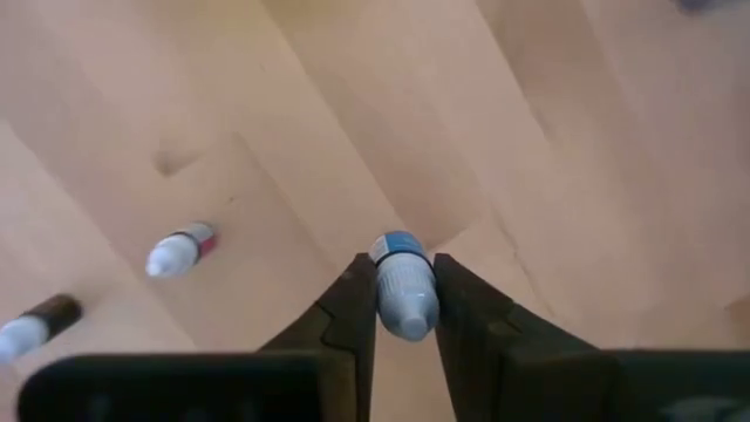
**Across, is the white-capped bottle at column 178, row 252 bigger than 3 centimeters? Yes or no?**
no

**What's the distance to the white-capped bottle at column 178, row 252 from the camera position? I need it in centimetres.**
17.0

